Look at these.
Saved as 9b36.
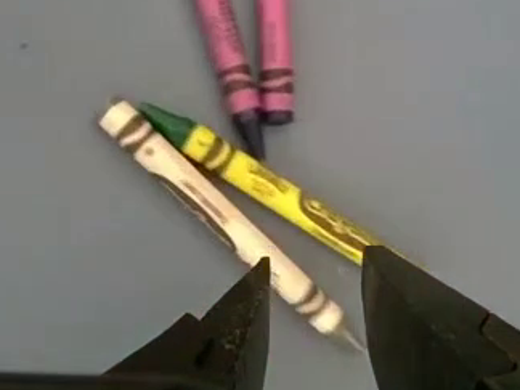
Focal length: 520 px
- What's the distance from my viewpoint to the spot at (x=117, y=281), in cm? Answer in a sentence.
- The estimated depth of the spot at (x=117, y=281) from the camera is 12.8cm.
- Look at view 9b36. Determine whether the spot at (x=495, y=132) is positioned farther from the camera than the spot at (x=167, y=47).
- yes
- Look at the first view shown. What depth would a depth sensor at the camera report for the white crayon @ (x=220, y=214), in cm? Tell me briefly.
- The depth of the white crayon @ (x=220, y=214) is 12.8cm.
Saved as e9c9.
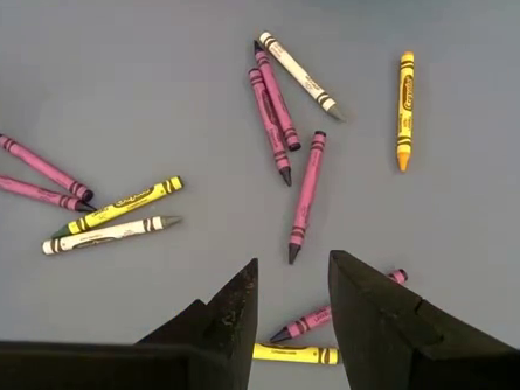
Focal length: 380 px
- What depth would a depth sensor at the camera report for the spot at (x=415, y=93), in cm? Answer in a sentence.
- Looking through the camera, the spot at (x=415, y=93) is about 27.8cm away.
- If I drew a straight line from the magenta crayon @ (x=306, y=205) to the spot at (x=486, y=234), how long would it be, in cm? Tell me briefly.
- The magenta crayon @ (x=306, y=205) and the spot at (x=486, y=234) are 11.9cm apart.
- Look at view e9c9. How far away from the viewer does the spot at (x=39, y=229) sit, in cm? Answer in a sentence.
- The picture puts the spot at (x=39, y=229) at a depth of 24.6cm.
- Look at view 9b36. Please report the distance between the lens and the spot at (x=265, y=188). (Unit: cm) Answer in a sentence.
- The range from the camera to the spot at (x=265, y=188) is 13.1cm.
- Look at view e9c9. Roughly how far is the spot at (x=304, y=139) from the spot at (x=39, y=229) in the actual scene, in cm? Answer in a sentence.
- Measured point to point, the spot at (x=304, y=139) and the spot at (x=39, y=229) are 19.0cm apart.
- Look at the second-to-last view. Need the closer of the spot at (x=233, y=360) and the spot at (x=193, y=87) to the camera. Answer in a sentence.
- Of the spot at (x=233, y=360) and the spot at (x=193, y=87), the one in front from the camera's view is the spot at (x=233, y=360).
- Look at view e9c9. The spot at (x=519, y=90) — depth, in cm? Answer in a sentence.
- Looking through the camera, the spot at (x=519, y=90) is about 28.0cm away.
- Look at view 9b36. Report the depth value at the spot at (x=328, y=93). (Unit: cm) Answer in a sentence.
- Relative to the camera, the spot at (x=328, y=93) sits at a depth of 14.5cm.
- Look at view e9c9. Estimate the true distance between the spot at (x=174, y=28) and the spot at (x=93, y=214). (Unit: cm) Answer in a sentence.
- The direct distance between the spot at (x=174, y=28) and the spot at (x=93, y=214) works out to 15.6cm.
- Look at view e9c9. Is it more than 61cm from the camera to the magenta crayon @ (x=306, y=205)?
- no
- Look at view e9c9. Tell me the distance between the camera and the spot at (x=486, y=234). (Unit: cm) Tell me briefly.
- The camera is separated from the spot at (x=486, y=234) by 24.8cm.
